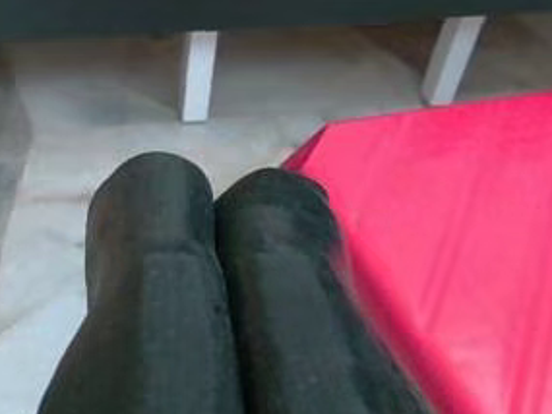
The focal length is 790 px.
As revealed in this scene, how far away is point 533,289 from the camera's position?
1.339 feet

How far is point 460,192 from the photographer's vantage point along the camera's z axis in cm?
45.7

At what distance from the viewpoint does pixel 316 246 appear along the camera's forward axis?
0.279ft

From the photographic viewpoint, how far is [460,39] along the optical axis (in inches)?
47.90

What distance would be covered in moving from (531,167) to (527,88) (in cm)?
95.1

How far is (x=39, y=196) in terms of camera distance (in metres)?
1.012

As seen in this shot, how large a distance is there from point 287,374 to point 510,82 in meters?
1.388

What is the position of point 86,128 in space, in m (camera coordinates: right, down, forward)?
(-0.279, -0.115, 1.130)

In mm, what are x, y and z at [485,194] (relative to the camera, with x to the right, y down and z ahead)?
(113, -7, 459)

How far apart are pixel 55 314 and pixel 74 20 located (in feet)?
1.121

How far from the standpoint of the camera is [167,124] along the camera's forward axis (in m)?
1.168

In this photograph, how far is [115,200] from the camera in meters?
0.091

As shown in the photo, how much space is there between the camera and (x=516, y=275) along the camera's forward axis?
1.359ft

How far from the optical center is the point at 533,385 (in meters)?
0.365

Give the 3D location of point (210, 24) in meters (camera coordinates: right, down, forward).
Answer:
(-0.081, -0.223, 0.952)
